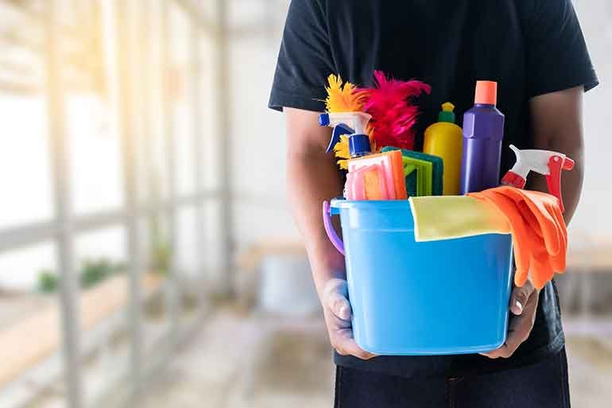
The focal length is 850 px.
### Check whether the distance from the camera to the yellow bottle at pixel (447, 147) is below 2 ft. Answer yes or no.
No.

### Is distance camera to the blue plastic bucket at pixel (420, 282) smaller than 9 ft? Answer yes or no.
Yes.

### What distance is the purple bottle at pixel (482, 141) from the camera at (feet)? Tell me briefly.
The distance between the lens and the purple bottle at pixel (482, 141) is 4.1 ft.

